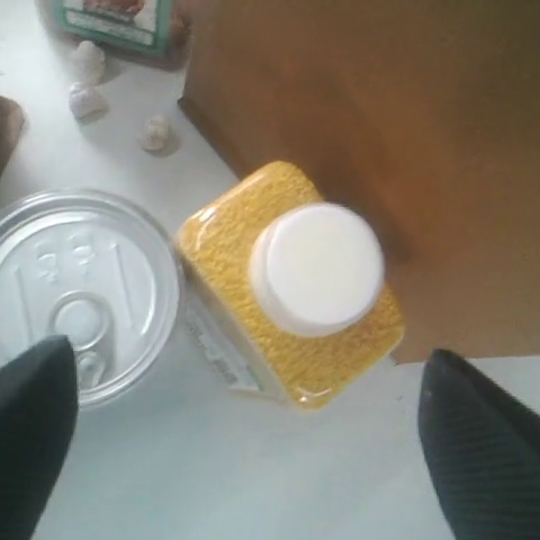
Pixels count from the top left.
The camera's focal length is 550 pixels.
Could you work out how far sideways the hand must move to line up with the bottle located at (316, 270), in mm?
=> Right by 19 millimeters.
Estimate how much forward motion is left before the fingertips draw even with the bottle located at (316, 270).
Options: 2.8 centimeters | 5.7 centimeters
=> 5.7 centimeters
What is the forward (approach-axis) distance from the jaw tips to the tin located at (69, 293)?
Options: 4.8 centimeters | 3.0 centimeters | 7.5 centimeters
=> 7.5 centimeters
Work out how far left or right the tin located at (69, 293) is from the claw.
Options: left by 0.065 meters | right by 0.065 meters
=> left by 0.065 meters
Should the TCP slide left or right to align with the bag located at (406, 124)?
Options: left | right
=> right
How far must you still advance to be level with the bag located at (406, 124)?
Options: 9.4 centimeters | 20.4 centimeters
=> 9.4 centimeters
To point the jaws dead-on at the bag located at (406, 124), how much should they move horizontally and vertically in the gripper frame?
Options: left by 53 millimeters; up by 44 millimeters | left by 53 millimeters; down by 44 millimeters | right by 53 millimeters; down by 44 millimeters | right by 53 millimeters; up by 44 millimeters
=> right by 53 millimeters; up by 44 millimeters
